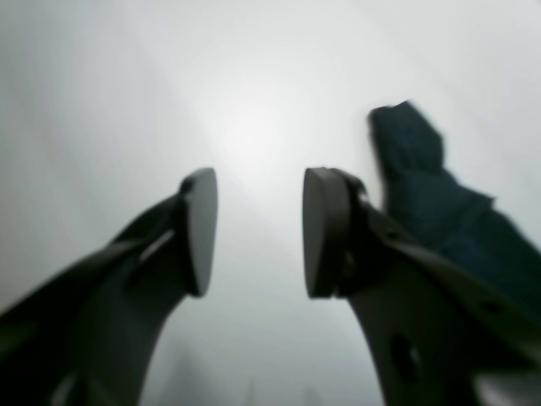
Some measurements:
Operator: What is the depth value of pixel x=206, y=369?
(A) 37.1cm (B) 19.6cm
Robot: B
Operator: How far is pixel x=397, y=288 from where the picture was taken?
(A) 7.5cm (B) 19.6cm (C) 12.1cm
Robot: A
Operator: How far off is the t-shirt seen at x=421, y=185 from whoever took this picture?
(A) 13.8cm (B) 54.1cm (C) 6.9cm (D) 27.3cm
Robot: D
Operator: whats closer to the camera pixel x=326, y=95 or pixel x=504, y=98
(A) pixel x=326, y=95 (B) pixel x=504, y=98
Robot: A
